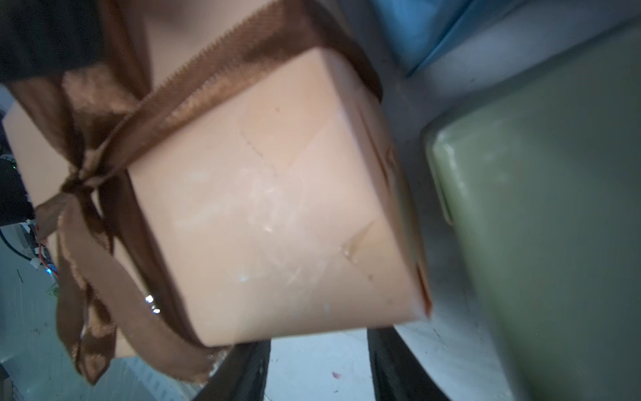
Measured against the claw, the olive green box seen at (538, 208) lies right.
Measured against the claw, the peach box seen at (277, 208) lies left.
